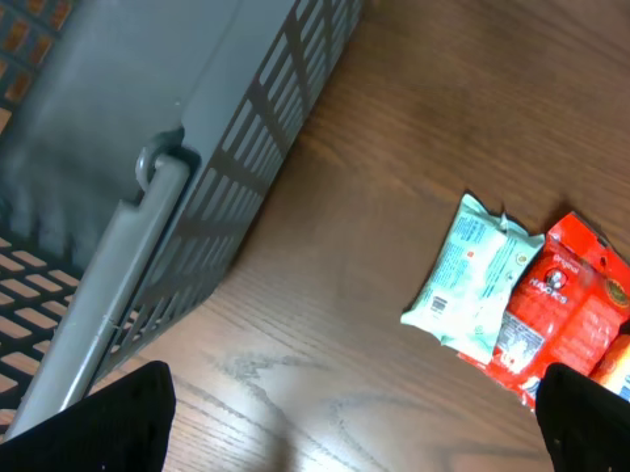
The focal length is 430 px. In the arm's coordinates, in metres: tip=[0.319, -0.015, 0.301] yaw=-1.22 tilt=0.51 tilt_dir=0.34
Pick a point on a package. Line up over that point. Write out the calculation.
Package: pixel (580, 293)
Where the gripper would land: (347, 290)
Error right in the image ≈ 0.202 m
Error up in the image ≈ 0.004 m
Image right, in the arm's axes = (cos(yaw), sin(yaw)) = (cos(-1.22), sin(-1.22)) = (0.344, -0.939)
Image up, in the arm's axes = (-sin(yaw), cos(yaw)) = (0.939, 0.344)
Move = error right · image right + error up · image up = 0.202 · (0.344, -0.939) + 0.004 · (0.939, 0.344) = (0.073, -0.188) m
New position = tip + move = (0.319, -0.015) + (0.073, -0.188) = (0.392, -0.203) m
Distance to move = √(0.073² + (-0.188)²) = 0.202 m
Lined up already (within 0.02 m)? 0.202 ≥ 0.02, so no
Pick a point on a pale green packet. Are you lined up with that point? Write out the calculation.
Pale green packet: pixel (490, 248)
Where the gripper would land: (347, 290)
Error right in the image ≈ 0.127 m
Error up in the image ≈ 0.041 m
Image right, in the arm's axes = (cos(yaw), sin(yaw)) = (cos(-1.22), sin(-1.22)) = (0.344, -0.939)
Image up, in the arm's axes = (-sin(yaw), cos(yaw)) = (0.939, 0.344)
Move = error right · image right + error up · image up = 0.127 · (0.344, -0.939) + 0.041 · (0.939, 0.344) = (0.082, -0.105) m
New position = tip + move = (0.319, -0.015) + (0.082, -0.105) = (0.401, -0.120) m
Distance to move = √(0.082² + (-0.105)²) = 0.133 m
Lined up (within 0.02 m)? 0.133 ≥ 0.02, so no
